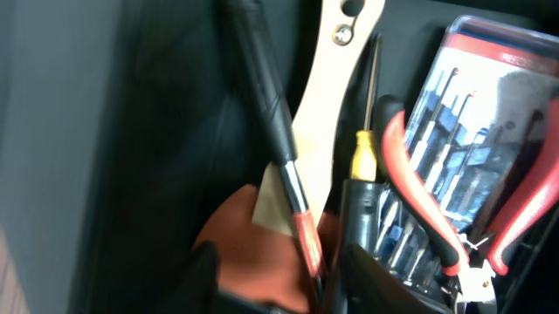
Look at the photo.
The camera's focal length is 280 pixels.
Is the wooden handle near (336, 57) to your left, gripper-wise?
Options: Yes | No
No

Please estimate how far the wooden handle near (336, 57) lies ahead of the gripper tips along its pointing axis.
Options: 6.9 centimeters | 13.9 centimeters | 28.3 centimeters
6.9 centimeters

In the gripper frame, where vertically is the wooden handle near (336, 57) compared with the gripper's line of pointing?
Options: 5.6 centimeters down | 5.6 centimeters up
5.6 centimeters up

